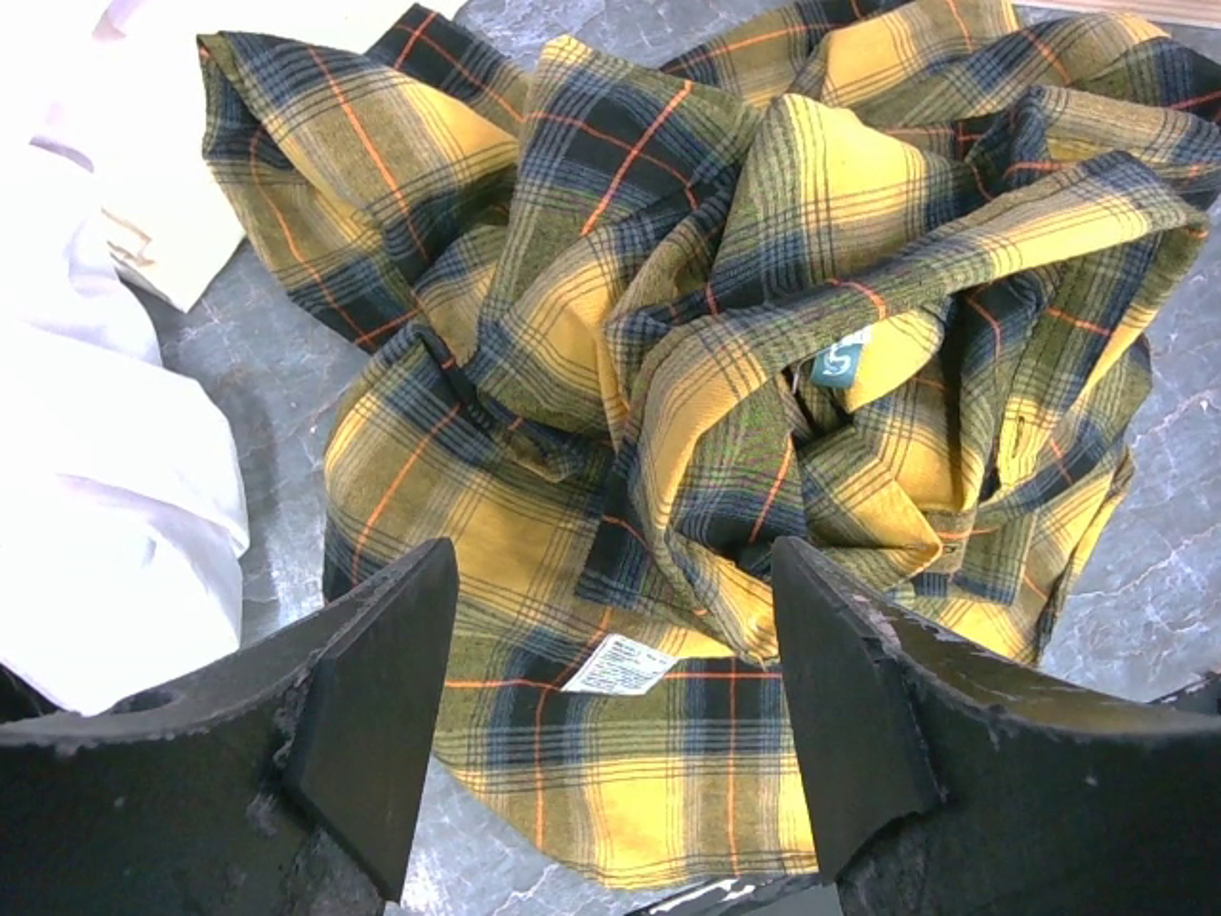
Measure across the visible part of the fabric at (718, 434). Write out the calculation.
Actual span ≈ 41.7 cm
Edges: (711, 43), (726, 873)
Span in the image = √((726 − 711)² + (873 − 43)²) = 830 px
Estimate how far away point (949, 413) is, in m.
0.289
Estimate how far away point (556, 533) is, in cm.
31.7
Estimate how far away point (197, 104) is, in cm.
32.6
